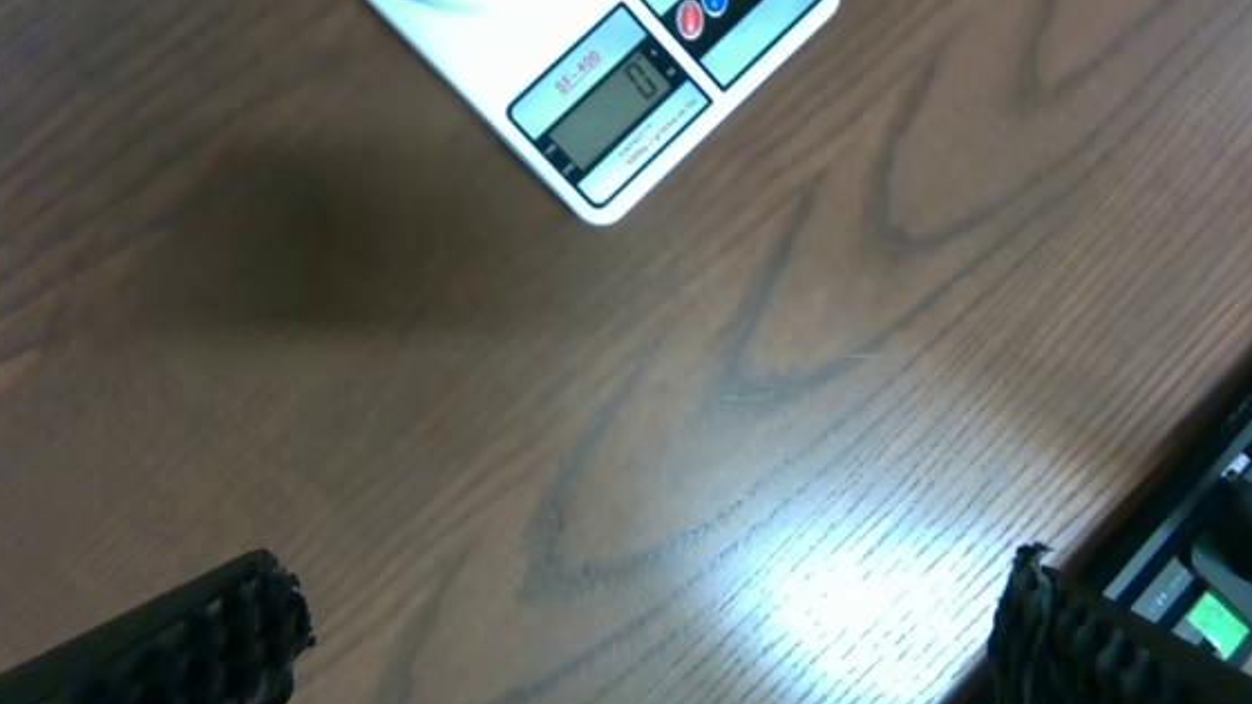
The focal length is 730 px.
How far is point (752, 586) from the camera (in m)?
0.311
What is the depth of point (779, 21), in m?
0.307
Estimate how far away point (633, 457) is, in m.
0.310
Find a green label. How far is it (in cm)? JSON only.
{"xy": [1212, 617], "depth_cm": 30.9}
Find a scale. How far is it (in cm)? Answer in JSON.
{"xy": [606, 45], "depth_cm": 29.6}
